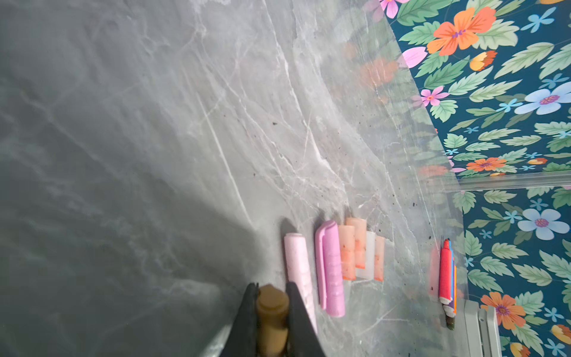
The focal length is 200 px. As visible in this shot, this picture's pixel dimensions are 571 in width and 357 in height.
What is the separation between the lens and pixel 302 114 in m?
0.144

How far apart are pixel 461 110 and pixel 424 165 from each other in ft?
0.738

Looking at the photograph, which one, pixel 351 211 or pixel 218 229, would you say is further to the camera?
pixel 351 211

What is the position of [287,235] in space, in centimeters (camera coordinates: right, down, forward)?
(0.8, 3.0, 11.9)

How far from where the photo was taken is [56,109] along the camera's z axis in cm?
6.2

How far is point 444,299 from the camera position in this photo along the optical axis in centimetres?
35.0

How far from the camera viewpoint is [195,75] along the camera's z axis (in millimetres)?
93

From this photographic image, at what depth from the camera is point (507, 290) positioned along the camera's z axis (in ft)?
1.947

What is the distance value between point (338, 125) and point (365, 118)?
2.47 inches

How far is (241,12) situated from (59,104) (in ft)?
0.327

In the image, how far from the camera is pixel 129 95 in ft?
0.248

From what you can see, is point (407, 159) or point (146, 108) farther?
point (407, 159)

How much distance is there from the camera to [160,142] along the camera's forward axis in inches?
3.19

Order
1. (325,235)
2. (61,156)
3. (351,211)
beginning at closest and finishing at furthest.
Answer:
(61,156)
(325,235)
(351,211)

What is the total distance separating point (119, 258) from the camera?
6.9 cm

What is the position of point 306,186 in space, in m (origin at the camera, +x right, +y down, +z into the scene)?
(0.022, 0.004, 0.139)

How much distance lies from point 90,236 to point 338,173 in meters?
0.156
